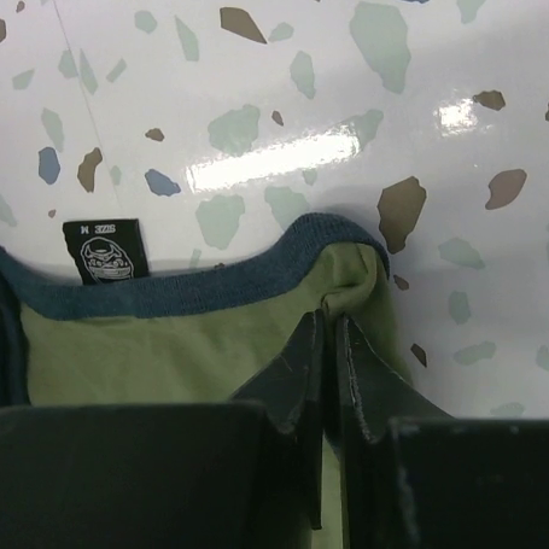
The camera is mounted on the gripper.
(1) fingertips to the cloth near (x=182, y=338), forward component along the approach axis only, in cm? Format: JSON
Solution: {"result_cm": 2}
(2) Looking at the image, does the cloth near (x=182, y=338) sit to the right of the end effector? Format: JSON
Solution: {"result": false}
